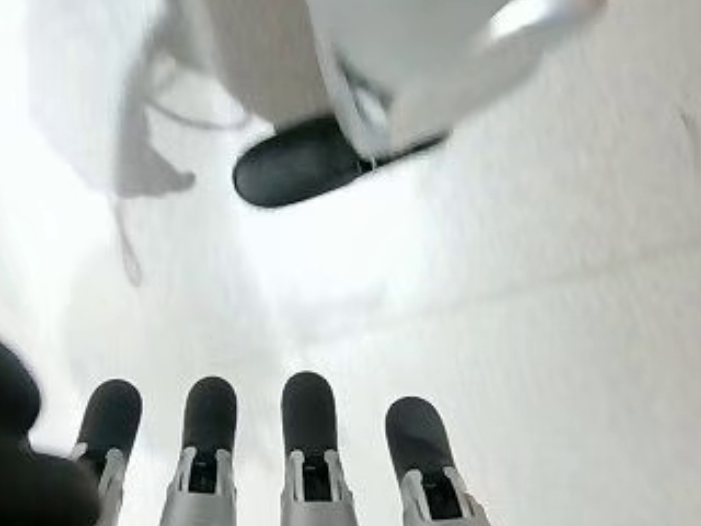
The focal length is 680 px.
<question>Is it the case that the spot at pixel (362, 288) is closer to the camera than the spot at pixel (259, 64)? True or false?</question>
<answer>false</answer>
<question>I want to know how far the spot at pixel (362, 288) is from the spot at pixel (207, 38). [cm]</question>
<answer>25.3 centimeters</answer>
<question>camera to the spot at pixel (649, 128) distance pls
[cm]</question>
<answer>66.6 centimeters</answer>
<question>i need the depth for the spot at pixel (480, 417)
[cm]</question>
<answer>67.2 centimeters</answer>
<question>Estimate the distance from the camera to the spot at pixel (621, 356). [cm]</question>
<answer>69.7 centimeters</answer>
